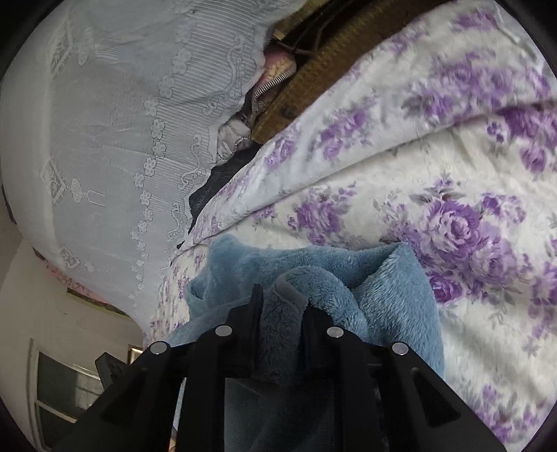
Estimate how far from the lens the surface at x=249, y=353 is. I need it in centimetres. The surface at x=249, y=353 sits about 7.0 cm away.
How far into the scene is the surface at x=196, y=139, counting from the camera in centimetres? Roughly 39.3 cm.
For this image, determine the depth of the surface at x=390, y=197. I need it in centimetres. That's 9.7 cm.
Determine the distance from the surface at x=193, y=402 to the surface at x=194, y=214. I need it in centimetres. Straight line: 57.6 cm.
